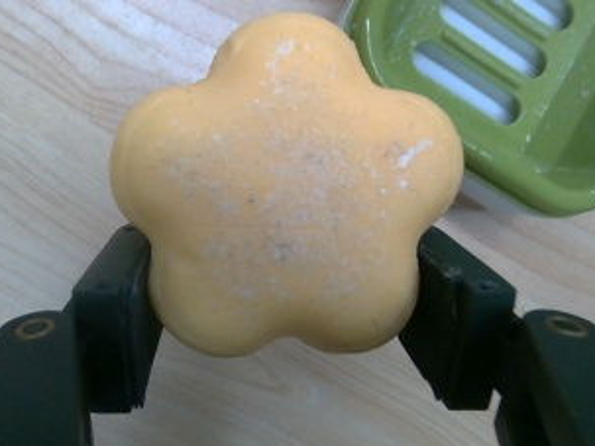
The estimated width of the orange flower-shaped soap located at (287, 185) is 2.4 inches.
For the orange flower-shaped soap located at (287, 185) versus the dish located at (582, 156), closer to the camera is the orange flower-shaped soap.
